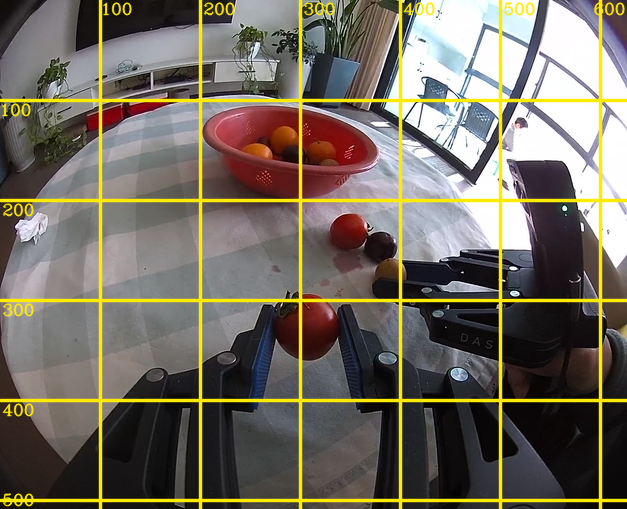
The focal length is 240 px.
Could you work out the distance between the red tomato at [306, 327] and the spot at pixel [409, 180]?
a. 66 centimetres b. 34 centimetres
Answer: b
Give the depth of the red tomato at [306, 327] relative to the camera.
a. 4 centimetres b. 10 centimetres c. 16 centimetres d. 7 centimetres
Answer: b
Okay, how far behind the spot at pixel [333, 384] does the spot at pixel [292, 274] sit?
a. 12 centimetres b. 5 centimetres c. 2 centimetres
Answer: b
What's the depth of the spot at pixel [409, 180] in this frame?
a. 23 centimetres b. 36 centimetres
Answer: b
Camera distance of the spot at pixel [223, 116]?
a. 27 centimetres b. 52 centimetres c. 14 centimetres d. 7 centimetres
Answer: a
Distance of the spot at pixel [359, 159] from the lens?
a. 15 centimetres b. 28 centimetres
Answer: b
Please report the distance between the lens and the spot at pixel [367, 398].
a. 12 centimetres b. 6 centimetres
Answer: b
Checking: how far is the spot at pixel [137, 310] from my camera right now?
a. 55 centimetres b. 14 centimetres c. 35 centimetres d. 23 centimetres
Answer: b
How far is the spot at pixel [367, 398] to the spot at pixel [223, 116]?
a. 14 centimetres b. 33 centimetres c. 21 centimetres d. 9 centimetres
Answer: b
